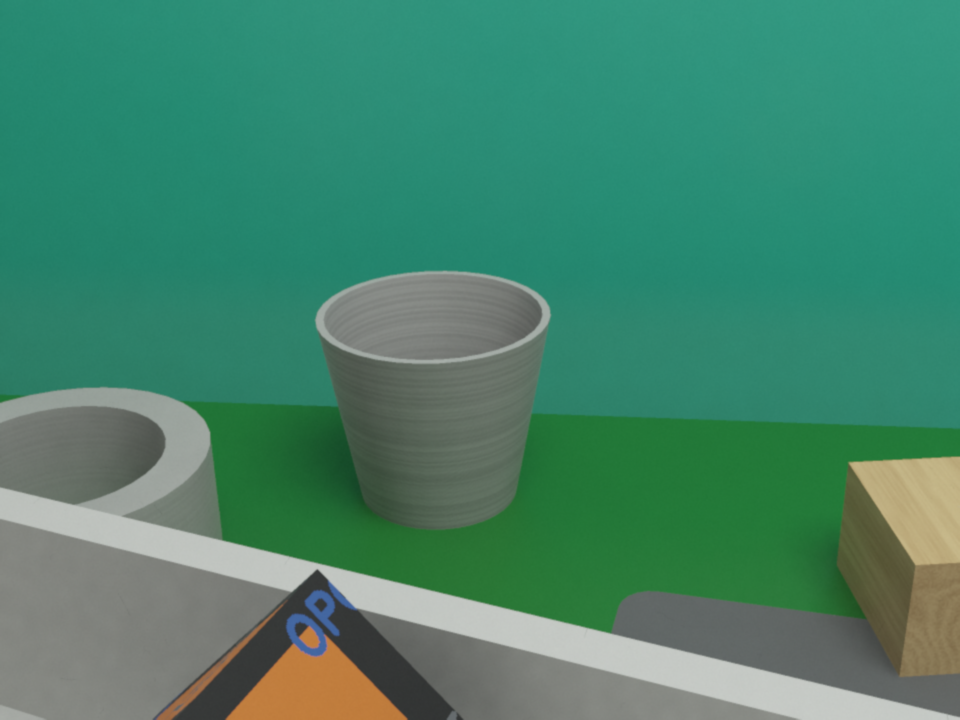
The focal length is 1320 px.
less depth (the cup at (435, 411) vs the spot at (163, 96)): The cup at (435, 411)
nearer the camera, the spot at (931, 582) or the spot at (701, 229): The spot at (931, 582)
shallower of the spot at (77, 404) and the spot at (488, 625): The spot at (488, 625)
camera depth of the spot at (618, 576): 19 in
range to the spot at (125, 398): 20 in
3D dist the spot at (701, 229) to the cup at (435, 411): 9 in
